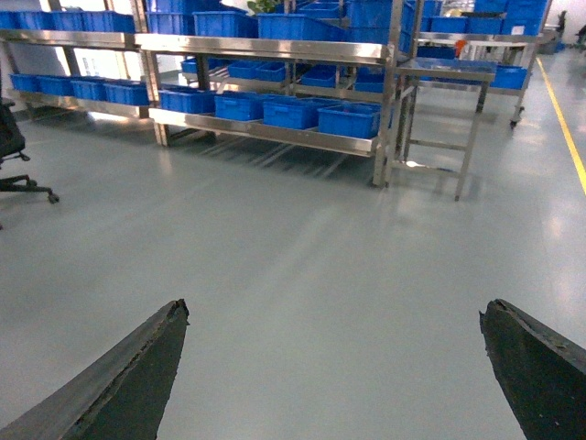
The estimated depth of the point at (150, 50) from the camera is 2.79 m.
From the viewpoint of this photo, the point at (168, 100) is 2.86 m away.
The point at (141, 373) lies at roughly 0.07 m from the camera.
